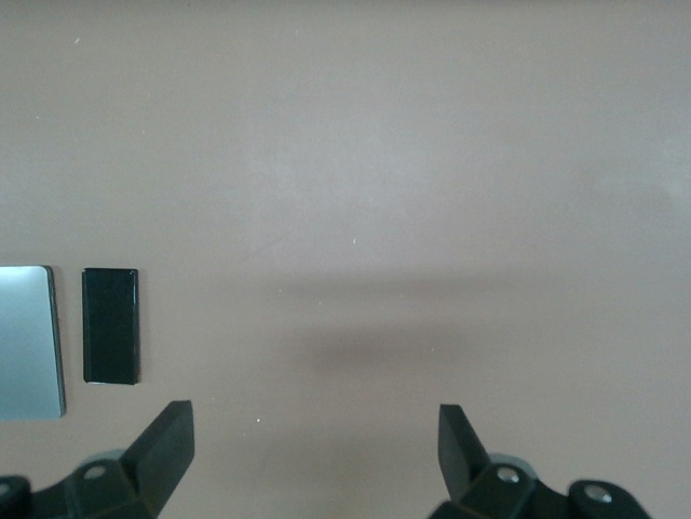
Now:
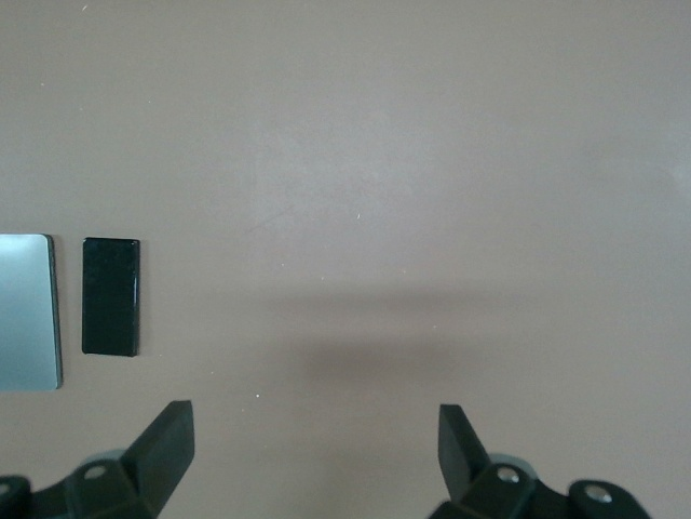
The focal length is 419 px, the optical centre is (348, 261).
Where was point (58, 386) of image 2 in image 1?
[62, 414]
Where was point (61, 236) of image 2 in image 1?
[60, 267]
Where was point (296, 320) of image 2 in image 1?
[294, 345]
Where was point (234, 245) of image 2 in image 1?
[232, 273]
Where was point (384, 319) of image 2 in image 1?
[382, 342]
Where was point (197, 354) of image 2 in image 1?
[197, 380]
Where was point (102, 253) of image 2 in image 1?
[101, 283]
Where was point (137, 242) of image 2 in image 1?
[135, 272]
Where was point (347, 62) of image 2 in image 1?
[339, 87]
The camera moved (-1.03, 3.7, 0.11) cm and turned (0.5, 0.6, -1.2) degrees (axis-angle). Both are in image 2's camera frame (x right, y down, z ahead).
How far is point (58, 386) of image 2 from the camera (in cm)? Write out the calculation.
In image 1: (62, 414)
Lens distortion: small
Without the rotation = (62, 414) rotated by (-0.5, -0.6, 1.2) degrees = (51, 413)
Shift in y = 413 - 386 = 27 px
Pixels from centre = 413 - 261 = 152 px
Depth = (focal length · move down - pixels from centre · move ahead) / shift = (419 · 3.7 - 152 · 0.11) / 27 = (1550.3 - 16.72) / 27 = 1533.58 / 27 = 56.8 cm
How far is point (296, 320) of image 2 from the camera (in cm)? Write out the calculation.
In image 1: (294, 345)
Lens distortion: small
Without the rotation = (294, 345) rotated by (-0.5, -0.6, 1.2) degrees = (288, 348)
Shift in y = 348 - 320 = 28 px
Pixels from centre = 348 - 261 = 87 px
Depth = (focal length · move down - pixels from centre · move ahead) / shift = (419 · 3.7 - 87 · 0.11) / 28 = (1550.3 - 9.57) / 28 = 1540.73 / 28 = 55.0 cm
